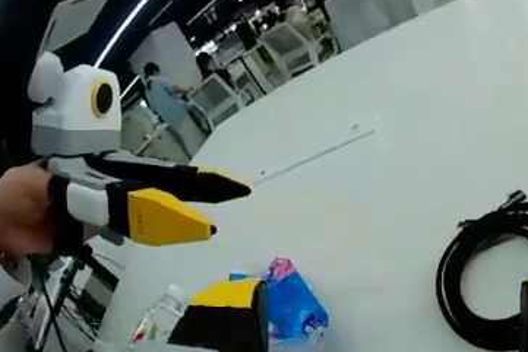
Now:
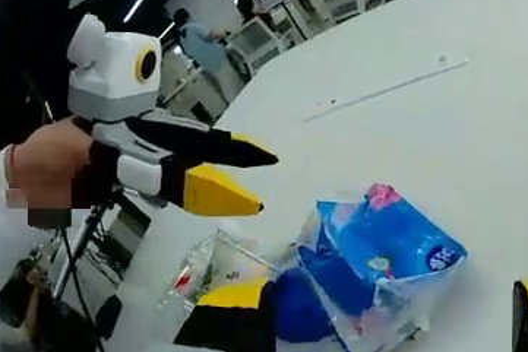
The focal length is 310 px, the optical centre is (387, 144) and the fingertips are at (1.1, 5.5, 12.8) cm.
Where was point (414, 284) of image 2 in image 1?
[288, 345]
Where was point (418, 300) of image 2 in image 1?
out of view
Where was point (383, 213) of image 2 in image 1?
[281, 284]
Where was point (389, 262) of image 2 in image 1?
[275, 325]
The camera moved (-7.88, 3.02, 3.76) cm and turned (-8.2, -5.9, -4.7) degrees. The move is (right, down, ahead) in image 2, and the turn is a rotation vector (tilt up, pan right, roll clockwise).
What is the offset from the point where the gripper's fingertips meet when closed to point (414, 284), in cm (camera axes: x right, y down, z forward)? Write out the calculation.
Same point in image 1: (288, 345)
Lens distortion: too large to triangulate
Estimated depth: about 15.6 cm
Right of the camera: about 1.5 cm
Down from the camera: about 7.6 cm
From the fingertips = (right, down, depth) - fingertips = (1.5, 7.6, 15.6) - (1.1, 5.5, 12.8) = (0.4, 2.1, 2.8) cm
Would the fingertips close on that exact spot? no
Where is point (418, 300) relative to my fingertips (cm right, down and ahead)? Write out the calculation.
Same point in image 1: out of view, so can't triangulate
Estimated depth: about 16.0 cm
Right of the camera: about 1.8 cm
Down from the camera: about 8.9 cm
From the fingertips = (right, down, depth) - fingertips = (1.8, 8.9, 16.0) - (1.1, 5.5, 12.8) = (0.7, 3.4, 3.2) cm
Would the fingertips close on that exact spot? no
